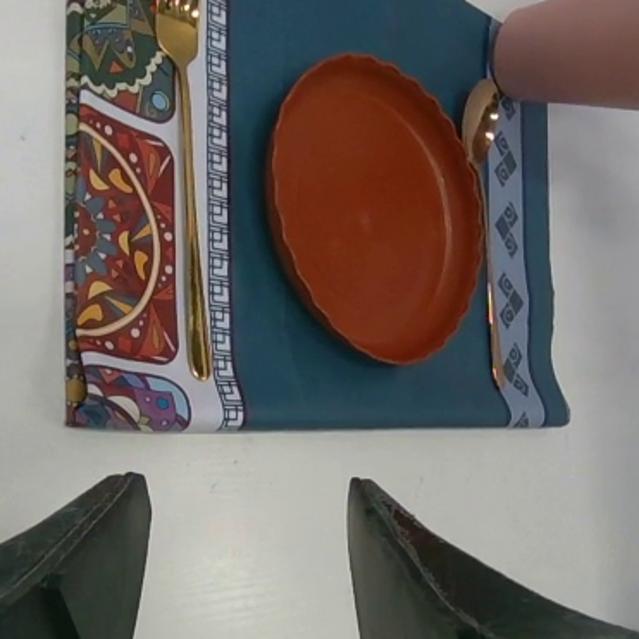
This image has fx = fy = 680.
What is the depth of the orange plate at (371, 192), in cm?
38.7
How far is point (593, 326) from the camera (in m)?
0.575
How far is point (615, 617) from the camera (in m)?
0.591
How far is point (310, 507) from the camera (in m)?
0.371
